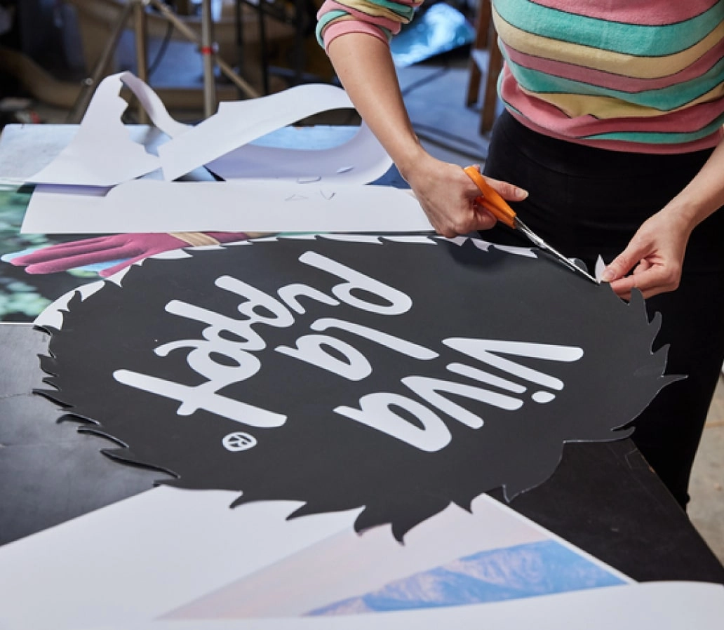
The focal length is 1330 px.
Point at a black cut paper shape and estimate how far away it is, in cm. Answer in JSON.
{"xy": [313, 393], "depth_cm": 145.0}
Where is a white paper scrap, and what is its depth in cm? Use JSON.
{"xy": [223, 208], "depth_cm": 187.7}
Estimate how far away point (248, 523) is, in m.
1.306
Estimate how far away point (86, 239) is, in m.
1.775
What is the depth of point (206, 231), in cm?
180.5
